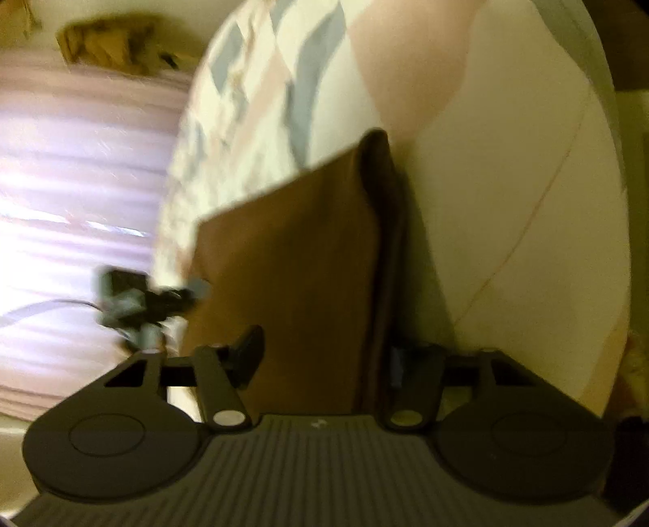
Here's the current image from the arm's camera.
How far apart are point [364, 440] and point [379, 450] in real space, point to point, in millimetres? About 4 millimetres, straight-line.
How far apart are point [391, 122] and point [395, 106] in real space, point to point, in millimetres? About 10 millimetres, straight-line.
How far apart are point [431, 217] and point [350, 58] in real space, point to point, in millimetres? About 147 millimetres, straight-line.
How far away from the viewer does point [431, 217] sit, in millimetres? 123 millimetres or so.
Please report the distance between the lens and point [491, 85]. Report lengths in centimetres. Approximately 9.8 centimetres.
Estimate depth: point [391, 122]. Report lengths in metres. Close to 0.146 metres.
